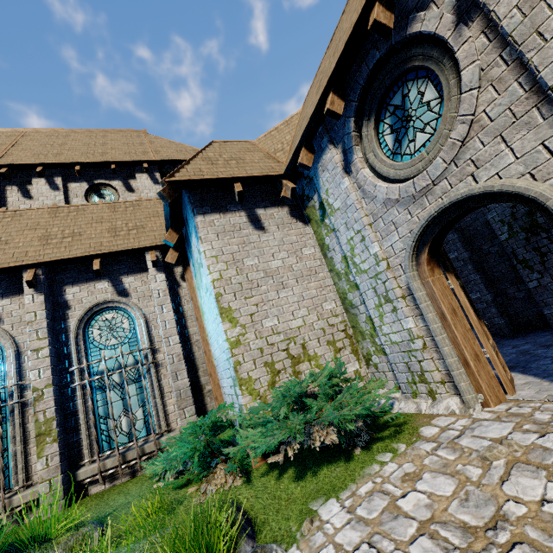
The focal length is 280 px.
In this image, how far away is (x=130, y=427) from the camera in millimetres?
7258

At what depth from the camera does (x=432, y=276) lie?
4559 mm

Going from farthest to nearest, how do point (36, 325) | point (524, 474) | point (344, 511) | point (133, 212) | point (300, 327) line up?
point (133, 212), point (36, 325), point (300, 327), point (344, 511), point (524, 474)

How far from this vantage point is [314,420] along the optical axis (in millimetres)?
4113

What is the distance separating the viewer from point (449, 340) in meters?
4.33

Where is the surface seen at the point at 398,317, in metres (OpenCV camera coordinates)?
(2.23, 0.75, 5.04)

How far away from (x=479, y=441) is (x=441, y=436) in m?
0.51

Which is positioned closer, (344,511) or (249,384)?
(344,511)

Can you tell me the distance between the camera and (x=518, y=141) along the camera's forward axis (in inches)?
122

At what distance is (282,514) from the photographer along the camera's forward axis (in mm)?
3803

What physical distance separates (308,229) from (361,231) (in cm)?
221

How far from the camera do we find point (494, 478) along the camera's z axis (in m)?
2.74

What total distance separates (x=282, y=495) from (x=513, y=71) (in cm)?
616

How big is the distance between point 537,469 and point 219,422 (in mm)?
4899

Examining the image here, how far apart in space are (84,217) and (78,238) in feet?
5.05

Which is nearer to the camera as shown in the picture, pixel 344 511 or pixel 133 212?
pixel 344 511

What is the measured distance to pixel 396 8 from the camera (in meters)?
4.07

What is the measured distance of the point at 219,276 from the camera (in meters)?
6.25

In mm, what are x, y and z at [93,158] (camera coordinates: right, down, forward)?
(-8293, -5352, 12547)

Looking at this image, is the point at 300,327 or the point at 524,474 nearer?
the point at 524,474

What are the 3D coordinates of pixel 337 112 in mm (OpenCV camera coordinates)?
(1081, -2905, 4906)

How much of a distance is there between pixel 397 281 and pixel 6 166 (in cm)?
1489

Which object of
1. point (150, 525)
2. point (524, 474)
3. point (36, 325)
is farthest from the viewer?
point (36, 325)
